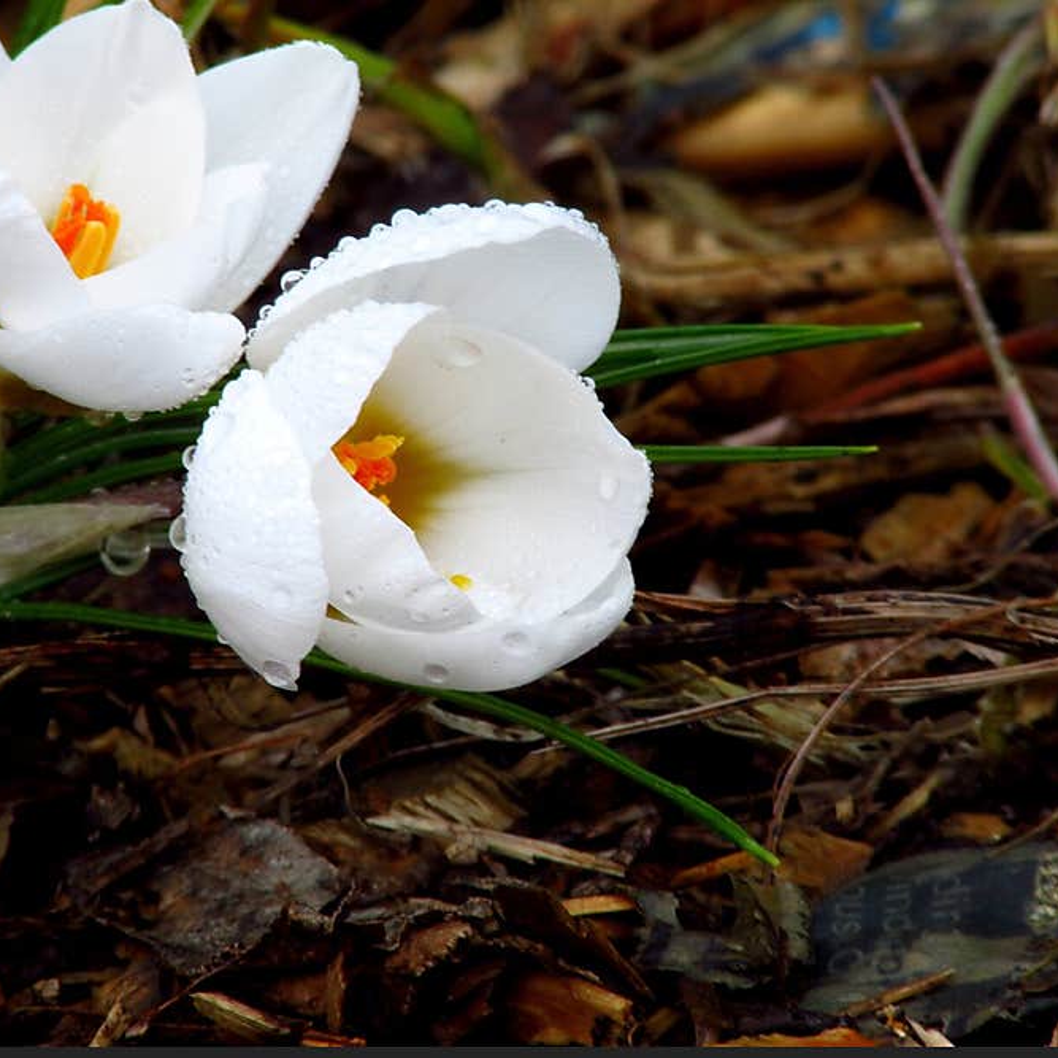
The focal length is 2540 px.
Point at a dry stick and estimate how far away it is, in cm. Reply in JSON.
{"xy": [985, 324], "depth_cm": 33.2}
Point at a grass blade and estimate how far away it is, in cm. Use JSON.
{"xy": [319, 662], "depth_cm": 26.1}
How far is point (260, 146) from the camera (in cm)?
25.8
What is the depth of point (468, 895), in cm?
26.8
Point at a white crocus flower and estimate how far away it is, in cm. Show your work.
Position in the image: (422, 457)
Edges: (289, 686), (565, 214)
Size in the image = √((565 - 289)² + (686 - 214)²) = 547 px
True size ≈ 5.2 cm
Depth = focal length · true size / size in the image = 2540 · 5.2 / 547 = 24.1 cm
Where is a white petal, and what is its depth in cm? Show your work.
Position in the image: (470, 276)
Edges: (276, 302), (616, 273)
Size in the image = √((616 - 276)² + (302 - 273)²) = 341 px
True size ≈ 3.2 cm
Depth = focal length · true size / size in the image = 2540 · 3.2 / 341 = 23.8 cm
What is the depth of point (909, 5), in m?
0.453
